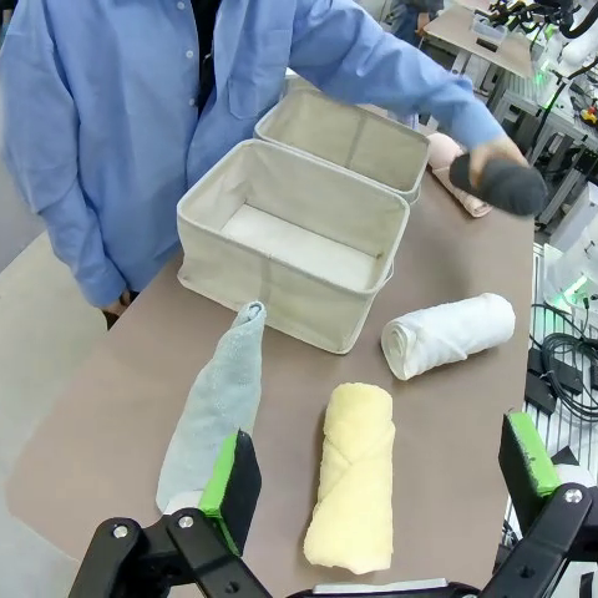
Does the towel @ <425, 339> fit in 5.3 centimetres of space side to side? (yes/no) no
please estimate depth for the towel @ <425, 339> 59.7 centimetres
